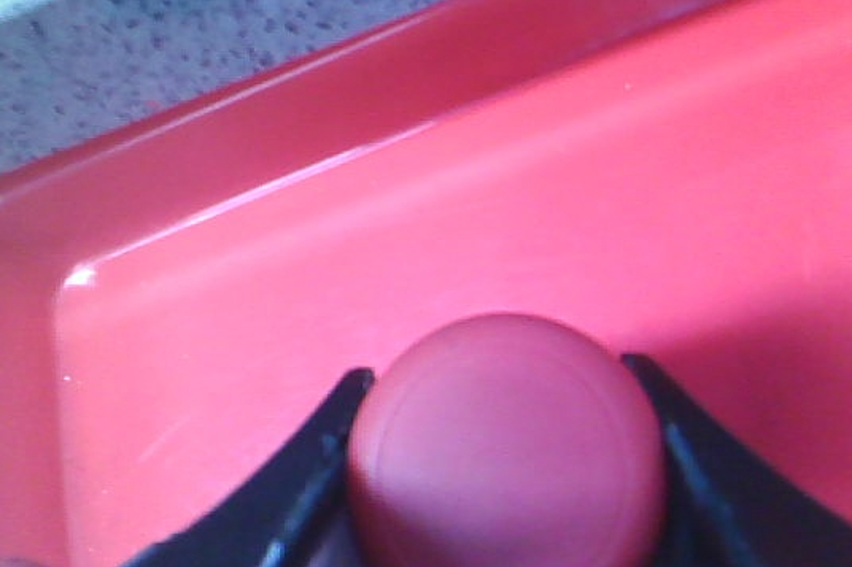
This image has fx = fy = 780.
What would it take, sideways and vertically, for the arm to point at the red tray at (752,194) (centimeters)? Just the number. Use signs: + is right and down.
5.9, -0.8
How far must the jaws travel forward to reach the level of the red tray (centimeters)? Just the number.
8.1
